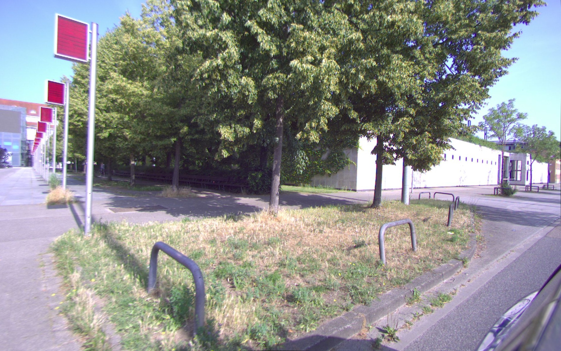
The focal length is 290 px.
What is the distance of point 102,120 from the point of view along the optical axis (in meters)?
15.5

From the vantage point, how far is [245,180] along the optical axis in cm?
1546

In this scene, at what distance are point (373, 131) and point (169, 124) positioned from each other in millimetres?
7700

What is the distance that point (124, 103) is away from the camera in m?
10.5

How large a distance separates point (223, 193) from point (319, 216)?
295 inches

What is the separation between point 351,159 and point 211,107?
54.4ft

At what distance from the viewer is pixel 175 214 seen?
8.46 m

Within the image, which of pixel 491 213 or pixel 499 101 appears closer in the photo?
pixel 491 213

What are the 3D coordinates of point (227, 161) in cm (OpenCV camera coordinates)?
(-334, -68, 1969)

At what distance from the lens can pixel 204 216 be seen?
26.4 feet

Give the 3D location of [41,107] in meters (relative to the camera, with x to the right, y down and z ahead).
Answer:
(-11.15, -2.93, 13.75)

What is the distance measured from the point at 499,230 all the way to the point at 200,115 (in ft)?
27.5

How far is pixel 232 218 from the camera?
25.1 feet

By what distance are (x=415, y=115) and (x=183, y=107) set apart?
28.4 ft

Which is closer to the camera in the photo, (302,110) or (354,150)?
(302,110)

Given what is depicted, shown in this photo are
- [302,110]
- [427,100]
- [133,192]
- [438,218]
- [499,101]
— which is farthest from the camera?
[499,101]

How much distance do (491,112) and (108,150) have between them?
28.7 metres

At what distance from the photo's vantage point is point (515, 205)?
1505cm

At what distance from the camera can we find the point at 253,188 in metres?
15.1

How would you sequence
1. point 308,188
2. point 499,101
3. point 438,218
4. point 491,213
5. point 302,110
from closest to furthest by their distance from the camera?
point 302,110, point 438,218, point 491,213, point 308,188, point 499,101

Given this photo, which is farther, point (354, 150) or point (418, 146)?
point (354, 150)

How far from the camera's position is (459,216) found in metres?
9.14

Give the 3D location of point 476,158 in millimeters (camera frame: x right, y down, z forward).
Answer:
(26915, -1758, 39015)
